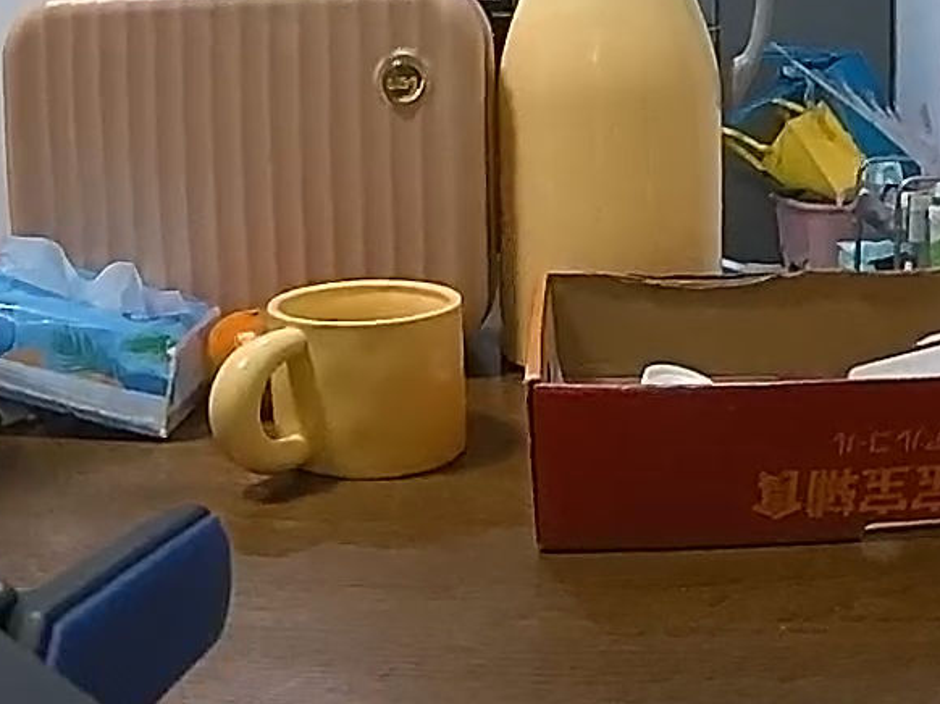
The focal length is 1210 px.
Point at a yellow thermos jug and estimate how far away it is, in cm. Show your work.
Location: (608, 92)
Opposite edges: (499, 103), (721, 122)
Apparent size = √((721 − 499)² + (122 − 103)²) = 223 px
Actual size ≈ 13.6 cm
Depth = focal length × actual size / apparent size = 1210 × 13.6 / 223 = 73.8 cm
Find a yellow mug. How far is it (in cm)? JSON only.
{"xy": [357, 362], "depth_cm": 53.7}
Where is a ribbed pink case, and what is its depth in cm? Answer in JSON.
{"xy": [231, 142], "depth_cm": 68.4}
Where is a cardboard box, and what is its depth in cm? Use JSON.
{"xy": [805, 449], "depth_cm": 46.3}
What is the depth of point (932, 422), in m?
0.463
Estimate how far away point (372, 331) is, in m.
0.536
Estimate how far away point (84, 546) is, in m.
0.454
